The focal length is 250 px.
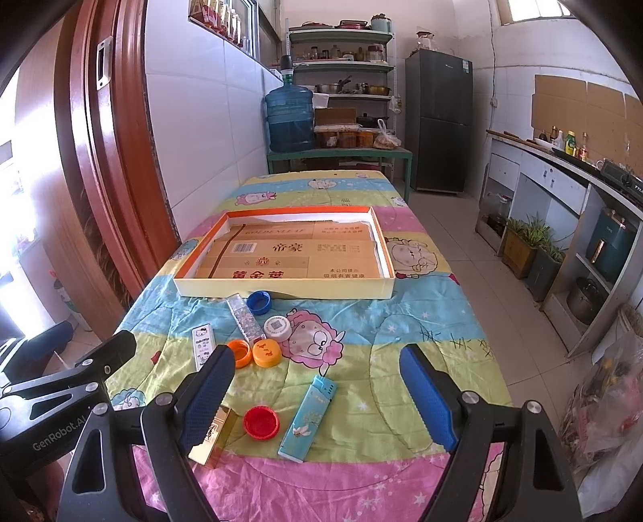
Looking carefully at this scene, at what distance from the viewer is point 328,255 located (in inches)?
14.94

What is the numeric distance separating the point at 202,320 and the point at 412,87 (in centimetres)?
251.4

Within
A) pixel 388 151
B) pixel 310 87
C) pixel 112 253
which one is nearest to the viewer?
pixel 112 253

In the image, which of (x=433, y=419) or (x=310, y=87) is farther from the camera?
(x=310, y=87)

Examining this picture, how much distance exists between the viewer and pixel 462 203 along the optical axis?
77.85 inches

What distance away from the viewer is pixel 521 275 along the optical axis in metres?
1.06

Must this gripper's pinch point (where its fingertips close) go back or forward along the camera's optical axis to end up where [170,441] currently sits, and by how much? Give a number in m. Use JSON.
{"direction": "back", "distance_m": 0.079}

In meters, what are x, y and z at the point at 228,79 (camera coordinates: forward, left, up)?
(0.598, 0.316, 0.697)

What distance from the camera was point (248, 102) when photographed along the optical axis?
2.754ft

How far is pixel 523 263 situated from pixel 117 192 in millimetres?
1649

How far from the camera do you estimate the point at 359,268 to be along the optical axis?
35.8 cm

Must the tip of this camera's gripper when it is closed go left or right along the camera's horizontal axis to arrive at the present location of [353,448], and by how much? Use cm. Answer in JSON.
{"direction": "right", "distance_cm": 2.6}

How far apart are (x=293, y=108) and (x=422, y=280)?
1240 millimetres

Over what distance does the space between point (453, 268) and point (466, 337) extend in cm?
112.6

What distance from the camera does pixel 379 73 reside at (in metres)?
1.82

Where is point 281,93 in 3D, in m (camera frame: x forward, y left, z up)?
(1.026, 0.201, 0.999)

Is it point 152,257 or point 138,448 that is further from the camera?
point 152,257

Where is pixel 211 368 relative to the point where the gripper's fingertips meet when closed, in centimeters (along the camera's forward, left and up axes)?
(-3.7, 4.6, 0.0)

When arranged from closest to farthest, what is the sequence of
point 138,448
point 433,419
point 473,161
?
point 433,419
point 138,448
point 473,161

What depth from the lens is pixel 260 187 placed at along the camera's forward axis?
2.388 ft

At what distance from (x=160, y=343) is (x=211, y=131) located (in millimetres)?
604

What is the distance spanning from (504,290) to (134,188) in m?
1.50

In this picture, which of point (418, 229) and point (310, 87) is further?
point (310, 87)

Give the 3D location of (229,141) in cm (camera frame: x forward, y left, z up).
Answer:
(69.7, 30.3, 46.8)

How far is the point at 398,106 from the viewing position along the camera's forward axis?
178.5 cm

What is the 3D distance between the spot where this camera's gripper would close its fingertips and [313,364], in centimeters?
12.0

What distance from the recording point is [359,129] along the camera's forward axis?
119.5 centimetres
